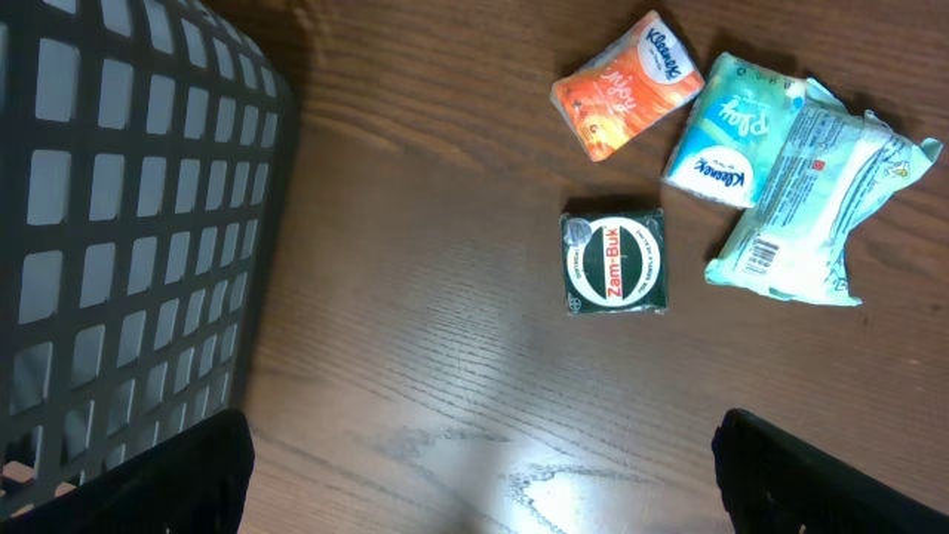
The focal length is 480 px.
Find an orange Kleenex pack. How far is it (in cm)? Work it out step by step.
Location: (641, 79)
Opposite edges: (569, 124), (682, 48)
Span in the image = sqrt((682 - 569)**2 + (124 - 48)**2) = 136 px
Real span ~ 7.3 cm
Depth = focal length * real span / span in the image = 480 * 7.3 / 136 = 25.8 cm
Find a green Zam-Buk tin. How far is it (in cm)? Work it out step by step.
Location: (614, 244)
Opposite edges: (564, 265), (665, 260)
Span in the image = sqrt((665 - 564)**2 + (265 - 260)**2) = 101 px
Real span ~ 6.0 cm
Depth = focal length * real span / span in the image = 480 * 6.0 / 101 = 28.5 cm
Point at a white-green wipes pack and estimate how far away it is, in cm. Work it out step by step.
Location: (845, 163)
Opposite edges: (776, 298), (874, 114)
Span in the image = sqrt((874 - 776)**2 + (298 - 114)**2) = 208 px
Real span ~ 11.0 cm
Depth = focal length * real span / span in the image = 480 * 11.0 / 208 = 25.4 cm
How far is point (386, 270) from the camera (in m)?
0.35
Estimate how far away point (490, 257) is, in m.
0.33
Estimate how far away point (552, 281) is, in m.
0.33
